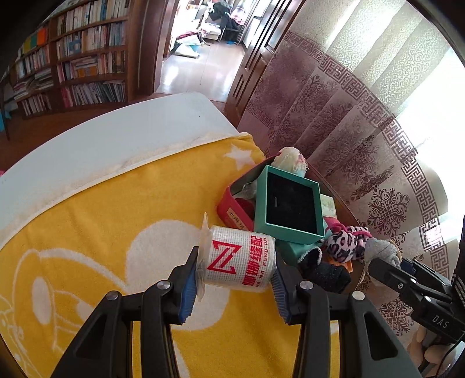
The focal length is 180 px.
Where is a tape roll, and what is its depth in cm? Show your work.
Position in the image: (234, 259)
Endpoints: (198, 254), (275, 265)
Apparent size = √((275 − 198)² + (265 − 254)²) = 78 px
True size ≈ 4.5 cm
Distance = focal length × true size ÷ apparent size = 180 × 4.5 ÷ 78 = 10.4 cm
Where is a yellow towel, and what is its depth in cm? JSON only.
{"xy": [121, 234], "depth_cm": 21.1}
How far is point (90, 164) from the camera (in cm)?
24.4
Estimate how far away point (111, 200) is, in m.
0.227
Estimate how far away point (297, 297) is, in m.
0.070
